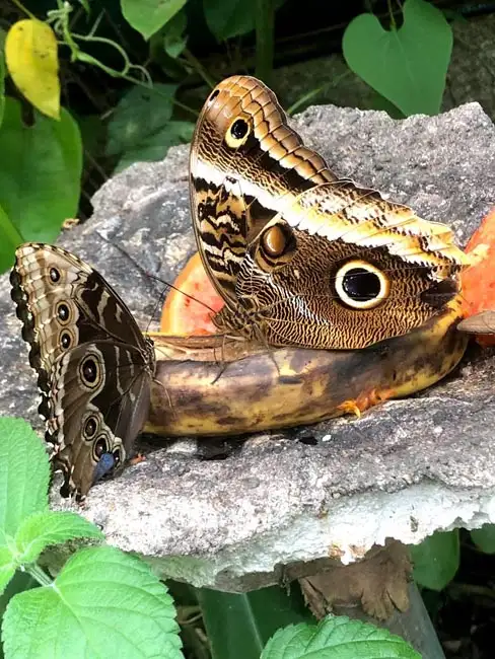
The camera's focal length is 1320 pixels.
Give me the range from the camera to the green leaf near [336, 641]. (in m)
0.542 m
Give me the range from the camera to the brown spotted banana peel. (in m)
0.543 m
Give me the range from the camera to the point at [233, 529]. (in m)
0.493 m
